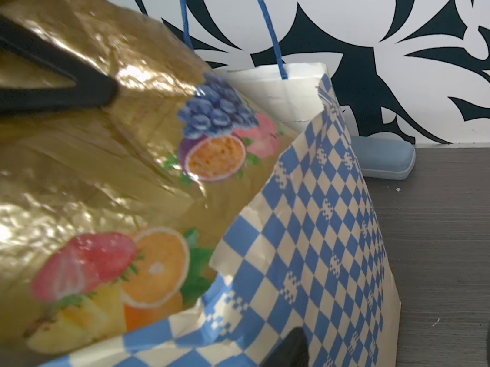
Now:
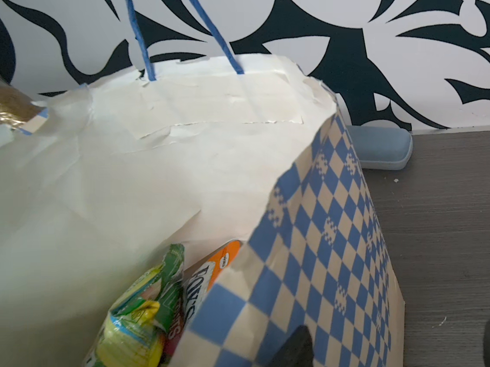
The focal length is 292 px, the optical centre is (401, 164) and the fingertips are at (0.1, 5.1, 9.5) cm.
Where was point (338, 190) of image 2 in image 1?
[336, 180]
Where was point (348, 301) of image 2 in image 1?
[342, 270]
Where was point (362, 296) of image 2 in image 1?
[355, 270]
